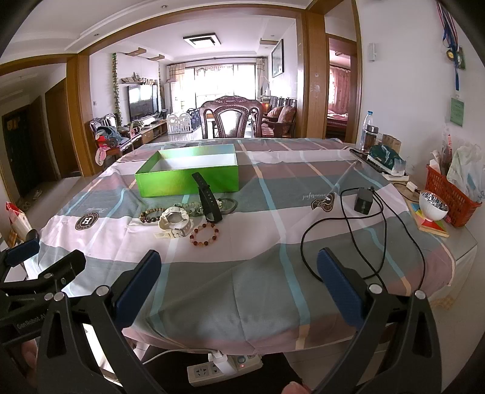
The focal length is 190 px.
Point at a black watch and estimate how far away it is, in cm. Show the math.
Position in the image: (208, 198)
Endpoints: (197, 172), (216, 223)
Size in the image = sqrt((216 - 197)**2 + (223 - 172)**2) = 54 px
Physical size ~ 11.2 cm
Distance from the camera = focal length * physical size / size in the image = 190 * 11.2 / 54 = 39.4 cm
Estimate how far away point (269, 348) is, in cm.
17.7
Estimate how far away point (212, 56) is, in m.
4.602
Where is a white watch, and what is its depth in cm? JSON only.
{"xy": [175, 223], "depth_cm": 37.3}
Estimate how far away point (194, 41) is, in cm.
319.5
